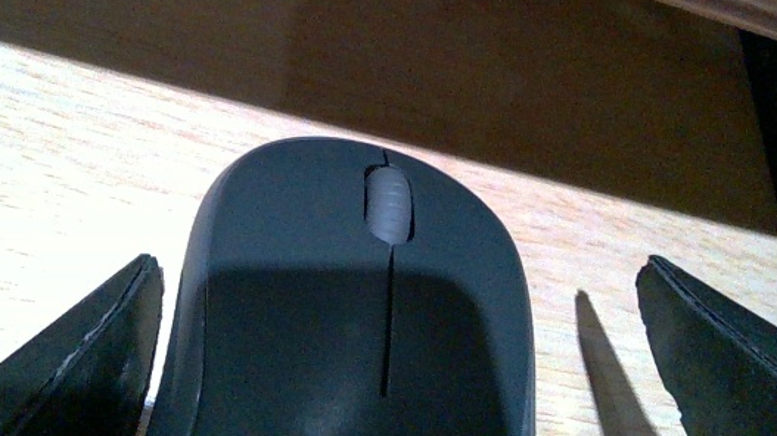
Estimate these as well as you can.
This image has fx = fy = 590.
distance camera the mouse
Measure in m.
0.083
What is the lateral distance, with direction, from the gripper tips to the mouse in m? Positive means right.
-0.008
